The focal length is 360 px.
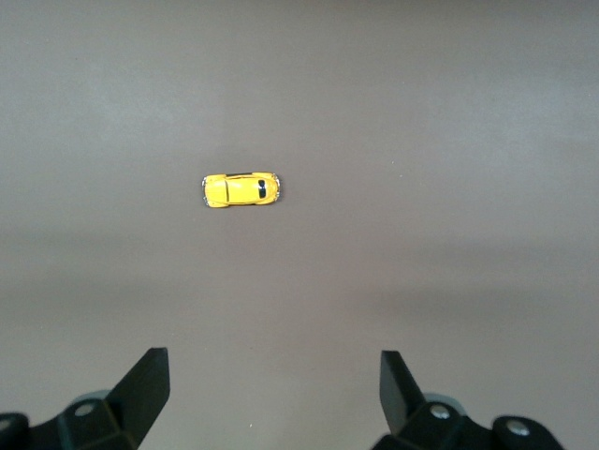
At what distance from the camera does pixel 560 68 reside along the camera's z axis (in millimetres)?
502

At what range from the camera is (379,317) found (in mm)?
571

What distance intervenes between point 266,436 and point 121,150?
520mm

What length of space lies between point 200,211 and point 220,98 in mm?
167

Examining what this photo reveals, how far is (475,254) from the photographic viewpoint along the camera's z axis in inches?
21.66

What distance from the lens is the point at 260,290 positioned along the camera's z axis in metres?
0.568

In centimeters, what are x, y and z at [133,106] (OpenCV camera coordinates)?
(-24.5, -17.5, 52.4)

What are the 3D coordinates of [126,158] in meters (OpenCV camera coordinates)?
(-0.261, -0.101, 0.537)

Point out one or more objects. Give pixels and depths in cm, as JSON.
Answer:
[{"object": "car", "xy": [241, 188], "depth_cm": 50.9}]

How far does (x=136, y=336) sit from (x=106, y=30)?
0.462 m

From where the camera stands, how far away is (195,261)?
0.562 m

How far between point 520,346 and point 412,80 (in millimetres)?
447

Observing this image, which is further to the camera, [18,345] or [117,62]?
[18,345]

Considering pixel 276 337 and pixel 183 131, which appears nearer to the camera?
pixel 183 131

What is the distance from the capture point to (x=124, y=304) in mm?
576

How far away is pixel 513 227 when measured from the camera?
542mm

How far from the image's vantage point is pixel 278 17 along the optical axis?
49.9cm

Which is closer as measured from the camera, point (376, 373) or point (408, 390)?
point (408, 390)
